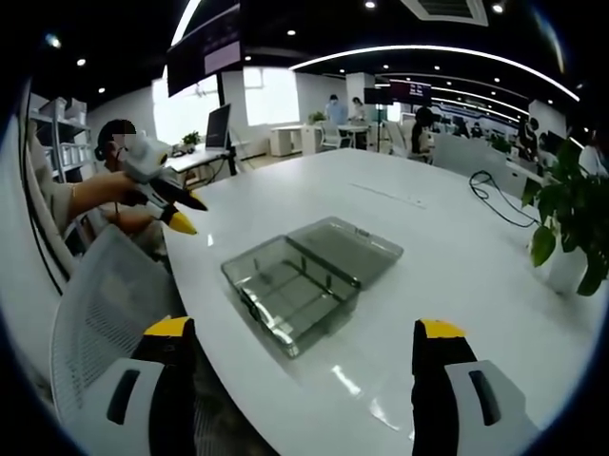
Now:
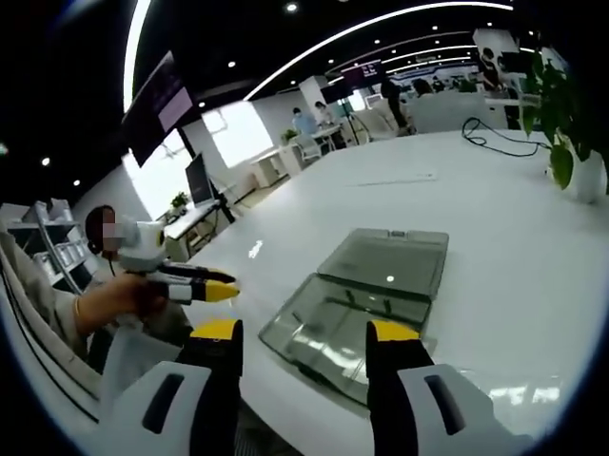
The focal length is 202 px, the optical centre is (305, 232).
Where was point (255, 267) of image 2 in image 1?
[238, 218]
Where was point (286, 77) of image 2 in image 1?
[338, 64]
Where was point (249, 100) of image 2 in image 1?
[294, 70]
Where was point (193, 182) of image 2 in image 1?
[212, 127]
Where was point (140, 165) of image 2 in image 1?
[169, 95]
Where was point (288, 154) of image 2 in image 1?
[309, 134]
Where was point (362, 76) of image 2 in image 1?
[407, 92]
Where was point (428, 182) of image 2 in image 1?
[414, 206]
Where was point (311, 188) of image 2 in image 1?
[314, 172]
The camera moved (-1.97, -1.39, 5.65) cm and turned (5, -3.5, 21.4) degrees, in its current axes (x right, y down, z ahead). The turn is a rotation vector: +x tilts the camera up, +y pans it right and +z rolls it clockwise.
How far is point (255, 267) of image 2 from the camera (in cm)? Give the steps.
In image 1: (238, 218)
Lens distortion: small
Corrected for the turn = (238, 218) rotated by (-5, 3.5, -21.4) degrees = (254, 258)
Shift in y = 258 - 267 = -9 px, too small to triangulate
Estimated depth: about 44.0 cm
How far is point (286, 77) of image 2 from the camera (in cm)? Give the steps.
In image 1: (338, 64)
Lens distortion: too large to triangulate
Estimated depth: about 435.0 cm
